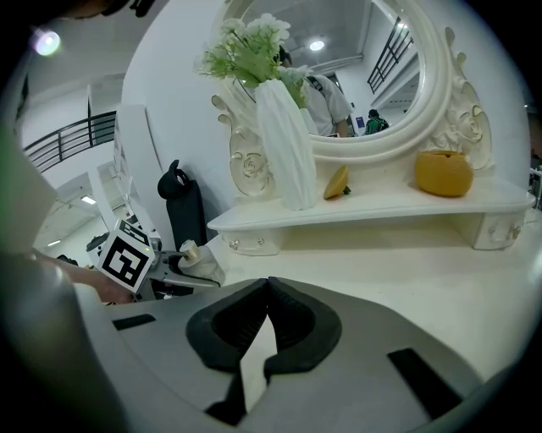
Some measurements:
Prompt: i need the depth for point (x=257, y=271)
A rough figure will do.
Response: approx. 238 millimeters

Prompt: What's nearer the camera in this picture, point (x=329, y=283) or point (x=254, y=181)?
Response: point (x=329, y=283)

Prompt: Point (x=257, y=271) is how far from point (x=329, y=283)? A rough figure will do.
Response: approx. 134 millimeters

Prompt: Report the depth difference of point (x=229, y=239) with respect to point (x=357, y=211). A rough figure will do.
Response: approx. 137 millimeters

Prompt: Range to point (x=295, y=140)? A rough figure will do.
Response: approx. 158 millimeters

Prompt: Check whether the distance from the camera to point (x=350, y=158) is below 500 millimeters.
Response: yes

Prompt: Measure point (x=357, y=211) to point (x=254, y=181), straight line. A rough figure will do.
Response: approx. 244 millimeters

